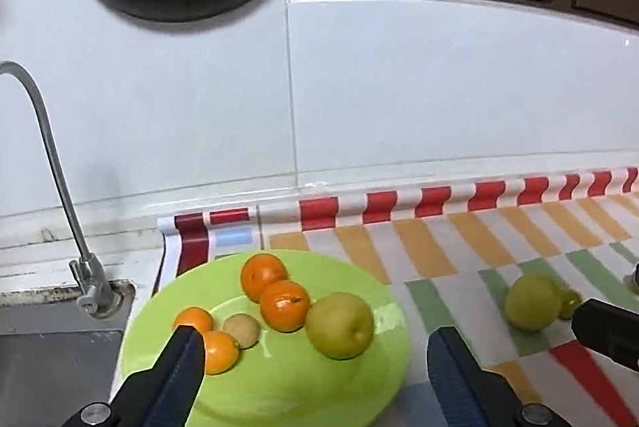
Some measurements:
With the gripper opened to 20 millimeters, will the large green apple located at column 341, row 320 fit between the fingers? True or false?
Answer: false
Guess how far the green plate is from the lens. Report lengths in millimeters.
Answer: 269 millimeters
